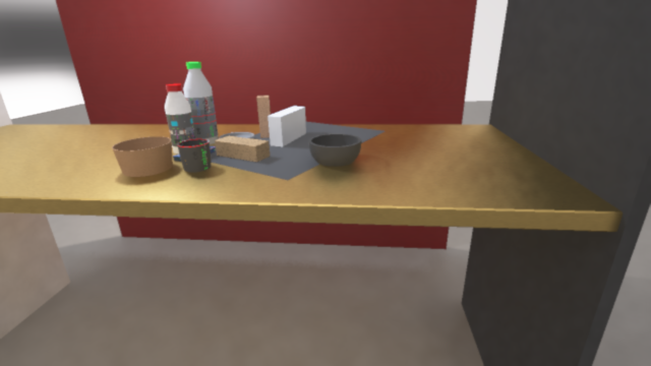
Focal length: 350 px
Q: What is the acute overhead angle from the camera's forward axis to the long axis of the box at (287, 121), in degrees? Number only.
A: 22
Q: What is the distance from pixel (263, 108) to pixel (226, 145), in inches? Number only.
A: 6.7
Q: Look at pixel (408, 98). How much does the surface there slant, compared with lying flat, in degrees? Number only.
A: 90
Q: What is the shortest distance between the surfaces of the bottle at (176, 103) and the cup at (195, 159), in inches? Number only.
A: 3.4
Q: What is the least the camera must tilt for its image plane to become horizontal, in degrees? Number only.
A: 68
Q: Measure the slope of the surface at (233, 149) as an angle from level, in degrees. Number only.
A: 90
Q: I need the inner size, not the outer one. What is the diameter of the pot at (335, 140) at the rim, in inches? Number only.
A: 3.6
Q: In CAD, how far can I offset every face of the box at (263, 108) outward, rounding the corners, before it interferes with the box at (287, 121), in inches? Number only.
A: 1.4
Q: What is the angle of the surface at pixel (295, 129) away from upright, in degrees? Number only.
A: 0
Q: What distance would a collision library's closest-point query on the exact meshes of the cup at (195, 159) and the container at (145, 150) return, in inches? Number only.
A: 0.7
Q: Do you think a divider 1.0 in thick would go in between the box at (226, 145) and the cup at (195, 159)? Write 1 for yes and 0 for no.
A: 1
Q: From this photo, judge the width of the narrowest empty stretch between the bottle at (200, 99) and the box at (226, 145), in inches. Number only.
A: 3.3
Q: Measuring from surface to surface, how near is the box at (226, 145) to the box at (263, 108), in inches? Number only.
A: 4.4
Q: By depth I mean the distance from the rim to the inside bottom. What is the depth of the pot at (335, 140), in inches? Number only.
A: 1.3
